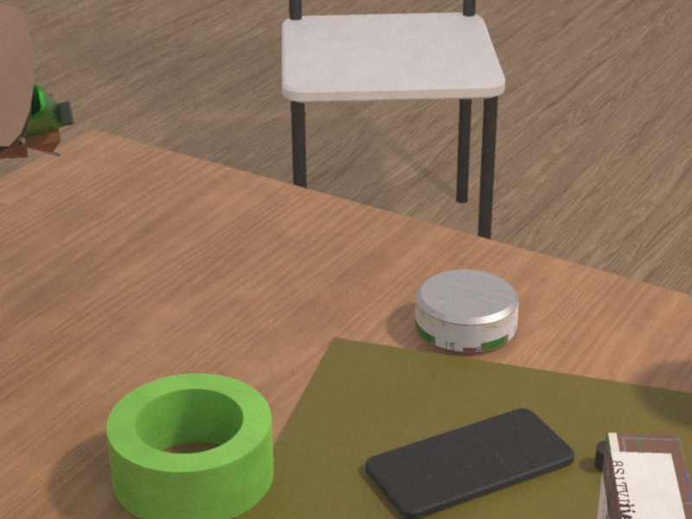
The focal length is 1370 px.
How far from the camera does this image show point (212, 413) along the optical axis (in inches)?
39.50

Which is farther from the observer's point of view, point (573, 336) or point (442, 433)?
point (573, 336)

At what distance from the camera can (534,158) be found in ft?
11.270

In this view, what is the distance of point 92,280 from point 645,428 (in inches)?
19.87

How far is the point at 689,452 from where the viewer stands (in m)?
1.003

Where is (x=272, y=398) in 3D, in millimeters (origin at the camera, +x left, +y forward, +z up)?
(57, 1069, -108)

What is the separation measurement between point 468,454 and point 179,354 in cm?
26.9

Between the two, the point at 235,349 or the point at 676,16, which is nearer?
the point at 235,349

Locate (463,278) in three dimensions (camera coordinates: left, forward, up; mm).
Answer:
(-99, 1156, -16)

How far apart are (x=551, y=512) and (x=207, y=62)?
3200 mm

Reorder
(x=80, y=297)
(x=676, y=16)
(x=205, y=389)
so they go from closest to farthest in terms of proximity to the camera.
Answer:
(x=205, y=389)
(x=80, y=297)
(x=676, y=16)

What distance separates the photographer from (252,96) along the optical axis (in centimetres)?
379.1

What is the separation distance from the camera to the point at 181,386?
3.275 ft

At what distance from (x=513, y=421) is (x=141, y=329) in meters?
0.332

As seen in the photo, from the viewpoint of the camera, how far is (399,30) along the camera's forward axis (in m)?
2.929

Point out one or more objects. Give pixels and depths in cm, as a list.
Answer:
- phone [468,463]: 98.2 cm

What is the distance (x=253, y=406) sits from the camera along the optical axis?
97.6cm

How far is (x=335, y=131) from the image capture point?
11.773 ft
